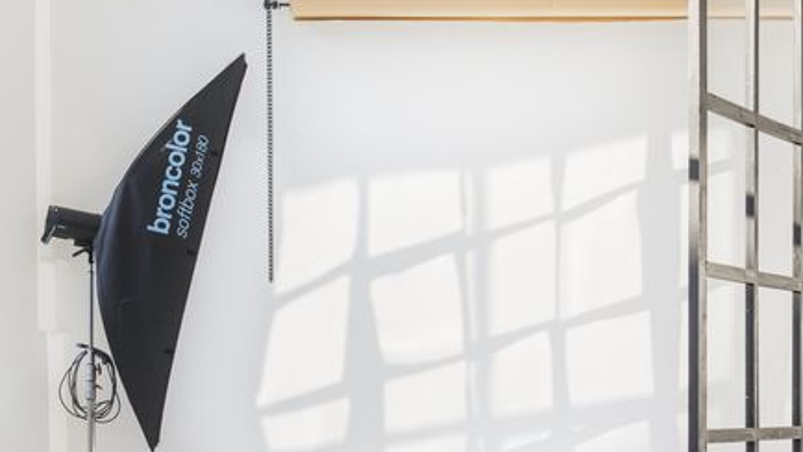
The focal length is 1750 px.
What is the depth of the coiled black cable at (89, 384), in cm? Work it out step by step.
Edge pixels: (83, 343), (83, 421)
Physical span ≈ 27.7 cm
Span in the image = 421 − 343 = 78 px
Distance from the camera = focal length × physical span ÷ span in the image = 1750 × 27.7 ÷ 78 = 621.5 cm
